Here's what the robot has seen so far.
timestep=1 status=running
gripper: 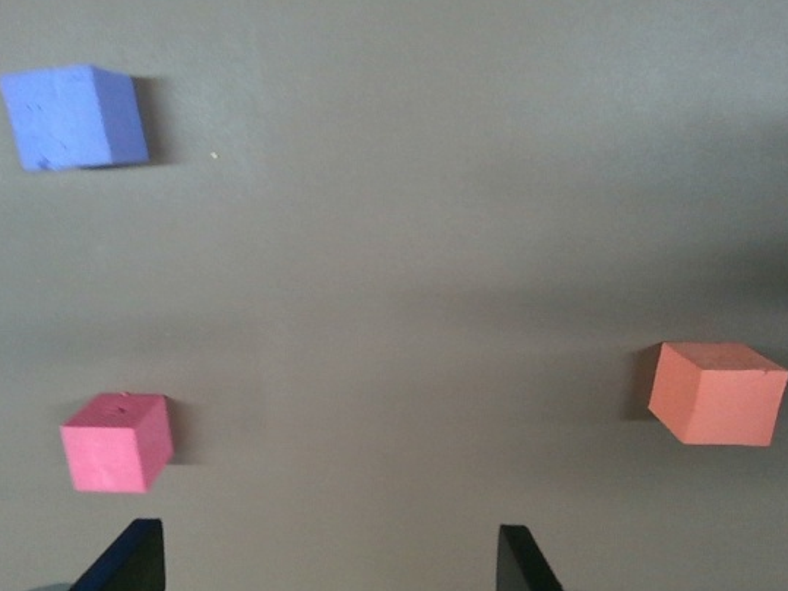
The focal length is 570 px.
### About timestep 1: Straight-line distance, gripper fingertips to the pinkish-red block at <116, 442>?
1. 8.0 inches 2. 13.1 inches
2. 13.1 inches

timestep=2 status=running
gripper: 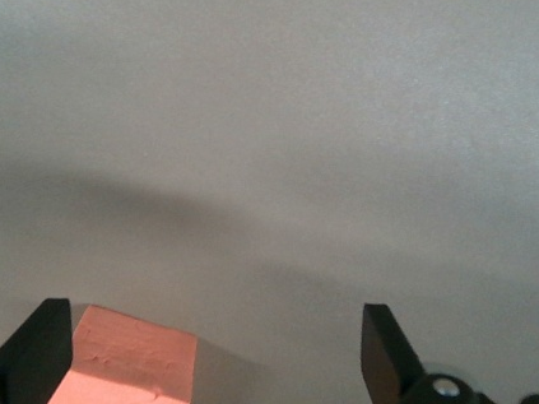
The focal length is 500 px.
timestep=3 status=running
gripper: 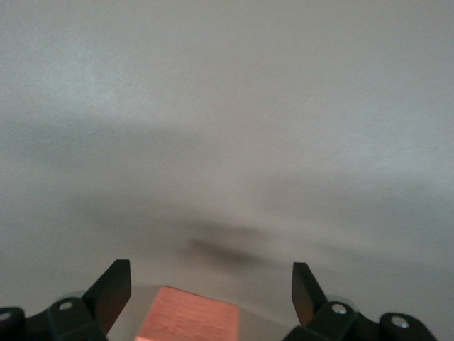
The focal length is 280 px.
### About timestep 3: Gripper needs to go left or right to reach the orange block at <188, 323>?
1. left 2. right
1. left

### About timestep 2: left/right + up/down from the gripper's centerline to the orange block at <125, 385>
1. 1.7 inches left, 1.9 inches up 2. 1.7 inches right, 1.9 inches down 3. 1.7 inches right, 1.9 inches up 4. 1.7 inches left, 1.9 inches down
4. 1.7 inches left, 1.9 inches down

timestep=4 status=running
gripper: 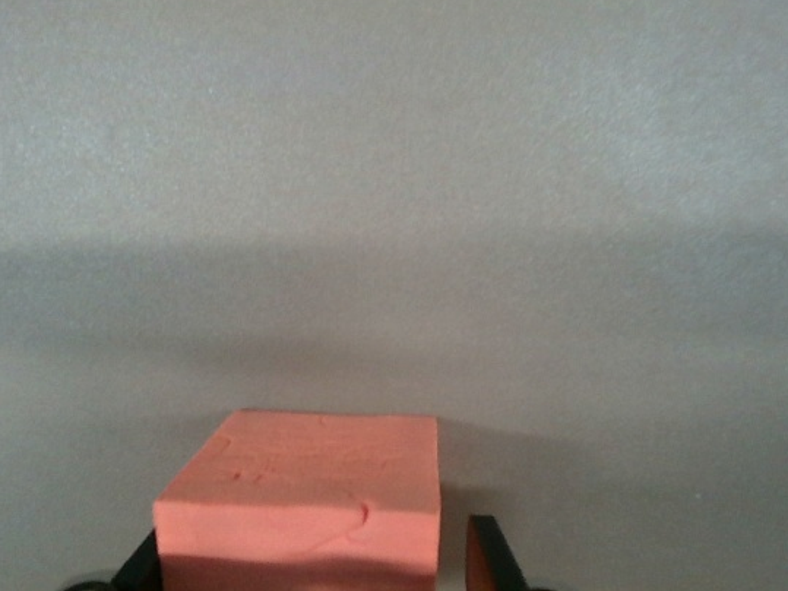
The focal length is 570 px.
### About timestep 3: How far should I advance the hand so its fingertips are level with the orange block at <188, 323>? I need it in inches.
0.7 inches

